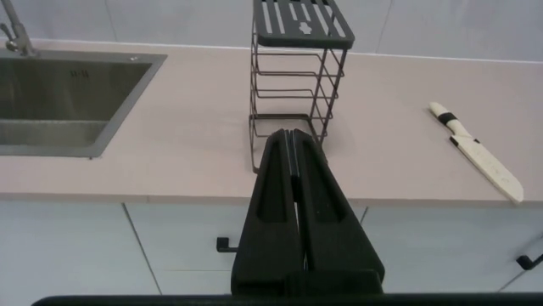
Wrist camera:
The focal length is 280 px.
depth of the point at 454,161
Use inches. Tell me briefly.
I'd say 18.4 in.

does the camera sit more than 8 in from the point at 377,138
Yes.

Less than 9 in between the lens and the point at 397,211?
No.

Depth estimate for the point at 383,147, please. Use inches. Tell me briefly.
Depth: 19.0 in.

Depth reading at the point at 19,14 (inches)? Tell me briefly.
Depth: 27.8 in.

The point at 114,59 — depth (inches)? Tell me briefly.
The depth is 26.4 in.

